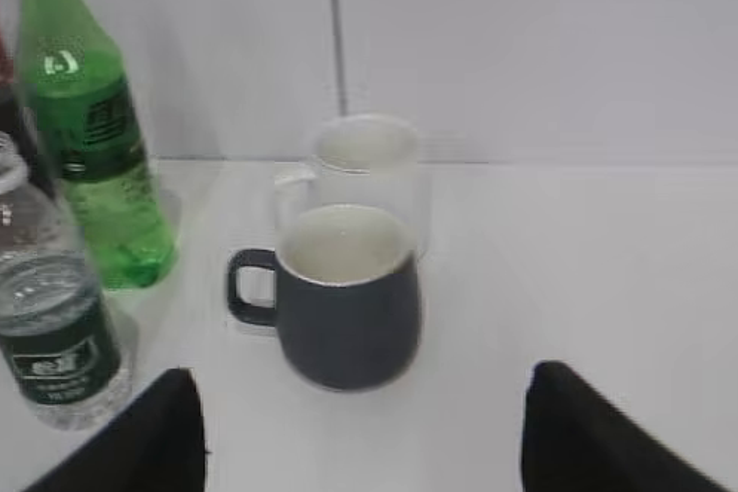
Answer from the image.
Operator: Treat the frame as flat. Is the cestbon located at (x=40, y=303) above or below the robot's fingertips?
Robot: above
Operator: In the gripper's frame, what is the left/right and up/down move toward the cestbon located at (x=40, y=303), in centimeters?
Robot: 15.6 centimeters to the left, then 9.1 centimeters down
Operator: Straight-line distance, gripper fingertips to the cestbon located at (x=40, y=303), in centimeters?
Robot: 28.9 centimeters
